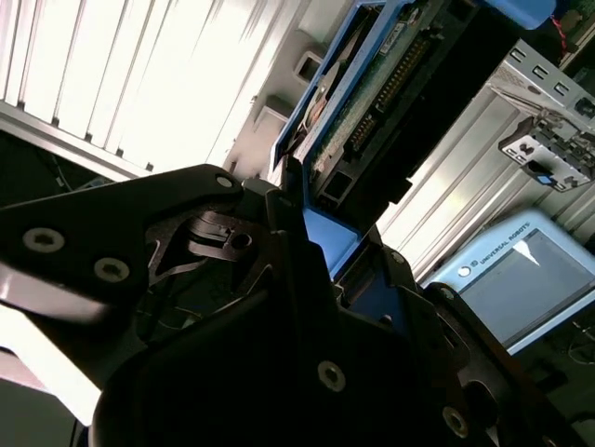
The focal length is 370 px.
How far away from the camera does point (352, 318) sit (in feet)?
0.291

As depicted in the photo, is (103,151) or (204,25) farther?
(103,151)

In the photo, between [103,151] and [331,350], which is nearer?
[331,350]

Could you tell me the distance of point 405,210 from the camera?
0.508 metres

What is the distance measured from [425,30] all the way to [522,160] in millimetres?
282

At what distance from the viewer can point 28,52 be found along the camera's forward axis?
15.85 inches

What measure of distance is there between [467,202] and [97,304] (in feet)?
1.697

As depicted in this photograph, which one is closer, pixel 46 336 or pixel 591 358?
pixel 46 336

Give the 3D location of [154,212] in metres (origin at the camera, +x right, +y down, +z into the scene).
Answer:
(-0.033, -0.002, 0.085)

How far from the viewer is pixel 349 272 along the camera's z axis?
0.449 feet

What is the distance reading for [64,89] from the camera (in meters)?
0.423

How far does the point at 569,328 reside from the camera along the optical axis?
1.735 m

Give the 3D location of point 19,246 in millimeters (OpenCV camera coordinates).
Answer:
(-48, 4, 63)

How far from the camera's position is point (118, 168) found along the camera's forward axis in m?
0.473

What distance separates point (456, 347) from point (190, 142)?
1.358ft

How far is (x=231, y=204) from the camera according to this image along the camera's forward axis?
10.8 cm

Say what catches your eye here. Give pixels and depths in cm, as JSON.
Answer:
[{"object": "disk", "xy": [372, 93], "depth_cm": 12.5}]

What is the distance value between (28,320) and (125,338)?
0.016 meters
